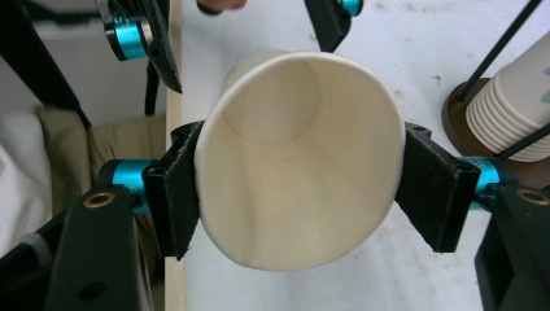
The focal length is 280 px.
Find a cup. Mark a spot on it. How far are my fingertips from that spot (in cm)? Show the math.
Where the fingertips would meet: pixel (296, 171), depth ≈ 11.2 cm
Cup: pixel (297, 188), depth ≈ 12.5 cm
Ahead = object depth - fingertip depth = 12.5 - 11.2 = 1.3 cm
Right of the fingertips ≈ 0.1 cm
Down from the fingertips ≈ 0.8 cm
Total distance = √(ahead² + right² + down²) = √(1.3² + 0.1² + 0.8²) = 1.5 cm
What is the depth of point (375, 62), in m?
0.30
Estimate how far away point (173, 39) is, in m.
0.31
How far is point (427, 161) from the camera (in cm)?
8.2
